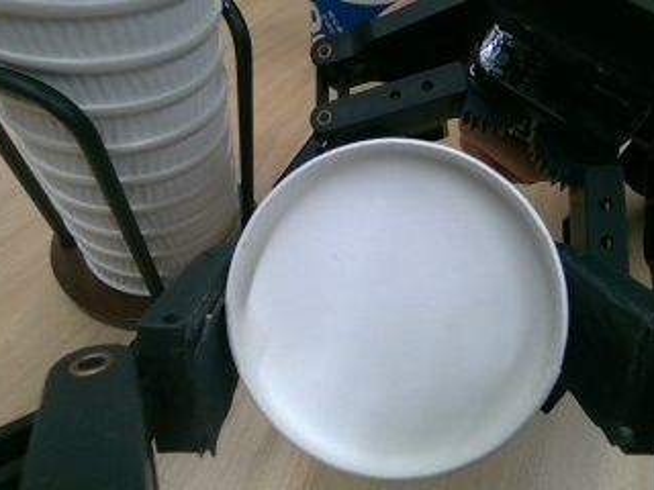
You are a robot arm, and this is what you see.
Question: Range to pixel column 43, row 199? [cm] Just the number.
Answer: 21

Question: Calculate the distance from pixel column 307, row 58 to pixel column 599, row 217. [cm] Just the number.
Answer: 33

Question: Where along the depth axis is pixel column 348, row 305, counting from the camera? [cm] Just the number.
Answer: 8

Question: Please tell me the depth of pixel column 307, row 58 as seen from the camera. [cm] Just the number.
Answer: 39

